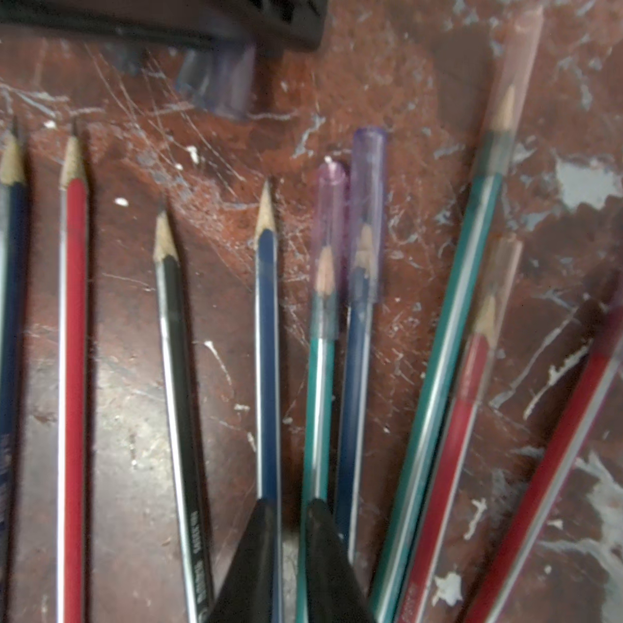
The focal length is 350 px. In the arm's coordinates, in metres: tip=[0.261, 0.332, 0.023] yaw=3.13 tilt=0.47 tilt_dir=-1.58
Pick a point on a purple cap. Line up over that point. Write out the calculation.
Purple cap: pixel (366, 232)
Going straight down, the gripper lands at: (290, 489)
Gap right in the picture ≈ 0.020 m
Gap up in the picture ≈ 0.072 m
Picture right, in the arm's axes = (cos(yaw), sin(yaw)) = (cos(3.13), sin(3.13)) = (-1.000, 0.012)
Picture up, in the arm's axes = (-sin(yaw), cos(yaw)) = (-0.012, -1.000)
Move = gap right · picture right + gap up · picture up = 0.020 · (-1.000, 0.012) + 0.072 · (-0.012, -1.000) = (-0.021, -0.072) m
New position = tip + move = (0.261, 0.332) + (-0.021, -0.072) = (0.240, 0.260) m
Distance to move = √((-0.021)² + (-0.072)²) = 0.075 m
Already lined up (within 0.02 m)? 0.075 ≥ 0.02, so no
